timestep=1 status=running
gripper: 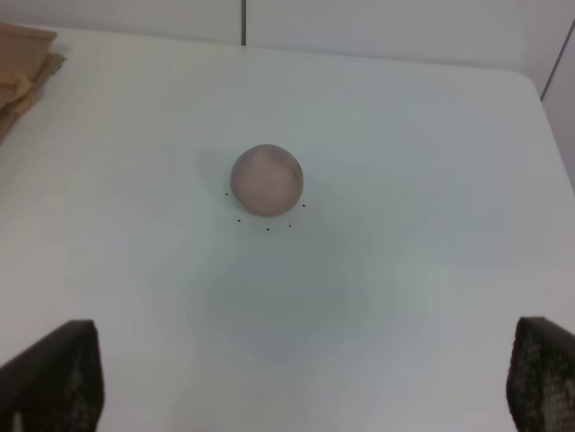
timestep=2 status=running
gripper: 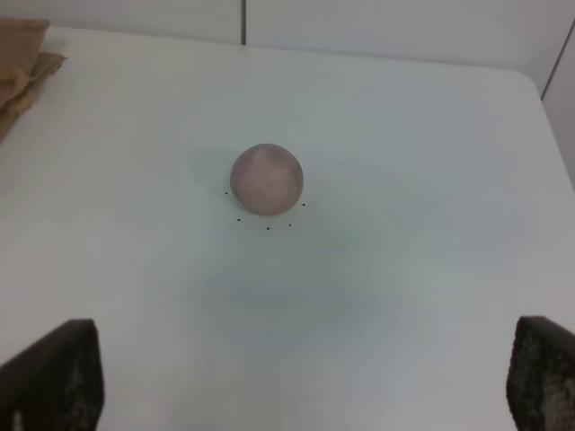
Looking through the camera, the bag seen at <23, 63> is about 0.614 meters away.
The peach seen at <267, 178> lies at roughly 0.475 meters from the camera.
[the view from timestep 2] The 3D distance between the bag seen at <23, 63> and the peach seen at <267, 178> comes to 0.339 meters.
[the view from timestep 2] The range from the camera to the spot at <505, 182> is 0.567 meters.
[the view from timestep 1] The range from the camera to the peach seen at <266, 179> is 0.476 meters.
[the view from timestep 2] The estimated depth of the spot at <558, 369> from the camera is 0.100 meters.
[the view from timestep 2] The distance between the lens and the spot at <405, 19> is 0.700 meters.
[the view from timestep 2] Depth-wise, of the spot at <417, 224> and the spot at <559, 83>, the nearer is the spot at <417, 224>.
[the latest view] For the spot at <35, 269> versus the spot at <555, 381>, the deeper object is the spot at <35, 269>.
